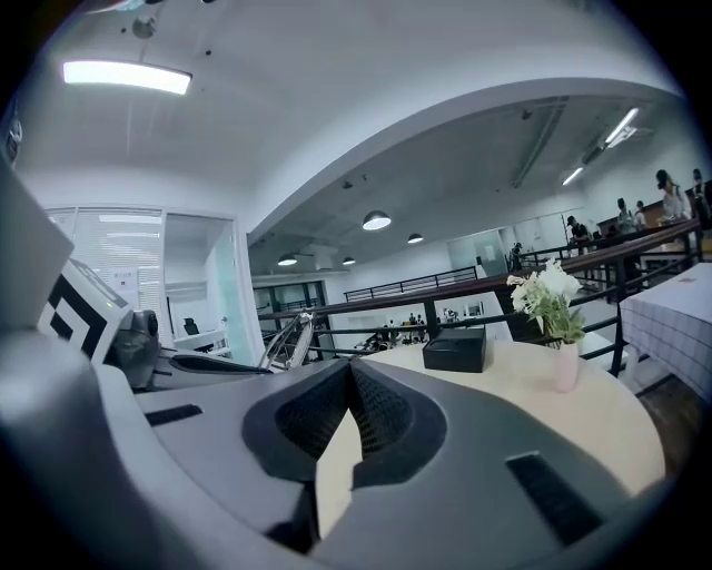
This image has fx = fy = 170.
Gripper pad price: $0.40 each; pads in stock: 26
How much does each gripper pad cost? Each gripper pad costs $0.40.
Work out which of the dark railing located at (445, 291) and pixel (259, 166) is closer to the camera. The dark railing located at (445, 291)
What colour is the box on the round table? The box on the table is black.
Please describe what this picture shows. A wide-angle view past a grey gripper shows a round table with a dark box and a vase of flowers beside a railing, with people and hanging lamps in the large indoor space beyond.
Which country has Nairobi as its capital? Nairobi is the capital of Kenya.
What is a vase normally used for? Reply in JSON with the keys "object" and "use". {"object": "vase", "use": "holding flowers"}
